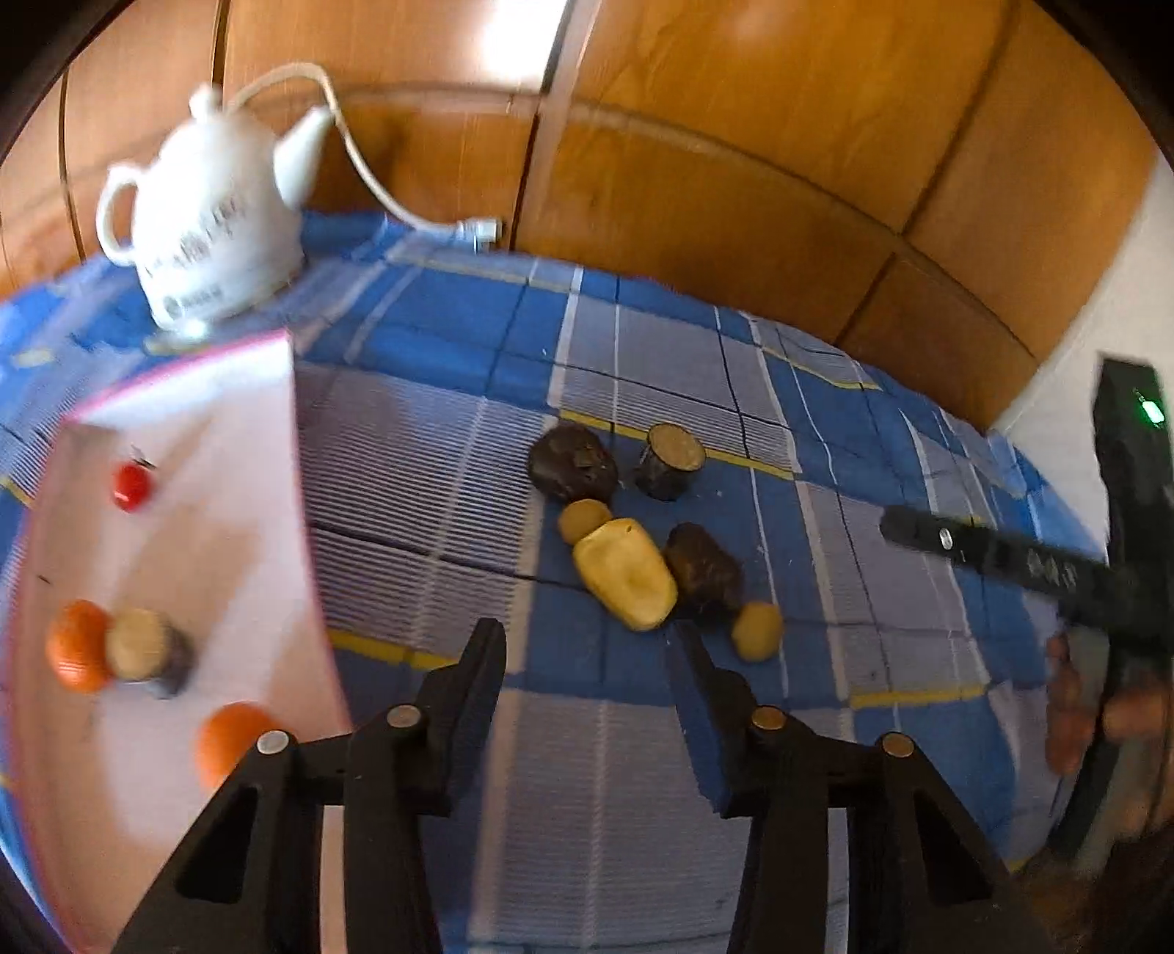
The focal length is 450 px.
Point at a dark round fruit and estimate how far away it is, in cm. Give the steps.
Position in the image: (573, 461)
Opposite edges: (527, 461), (616, 464)
Size in the image = √((616 - 527)² + (464 - 461)²) = 89 px
Real size ≈ 4.3 cm
Distance = focal length × real size / size in the image = 450 × 4.3 / 89 = 21.7 cm
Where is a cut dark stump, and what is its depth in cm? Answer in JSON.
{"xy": [670, 461], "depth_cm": 22.5}
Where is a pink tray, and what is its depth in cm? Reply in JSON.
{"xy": [243, 456], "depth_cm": 18.2}
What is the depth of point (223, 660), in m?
0.130
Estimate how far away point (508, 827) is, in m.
0.131
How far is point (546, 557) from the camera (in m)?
0.204
